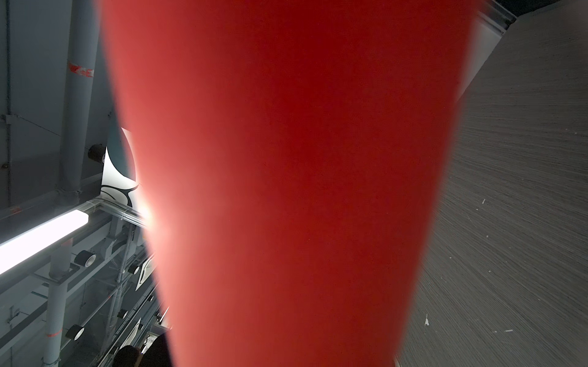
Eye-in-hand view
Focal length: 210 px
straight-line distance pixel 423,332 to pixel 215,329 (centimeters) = 51
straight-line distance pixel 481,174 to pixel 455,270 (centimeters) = 19
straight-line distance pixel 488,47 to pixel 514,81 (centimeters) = 19
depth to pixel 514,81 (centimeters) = 43
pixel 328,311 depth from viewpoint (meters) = 0.07
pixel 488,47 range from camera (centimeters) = 55
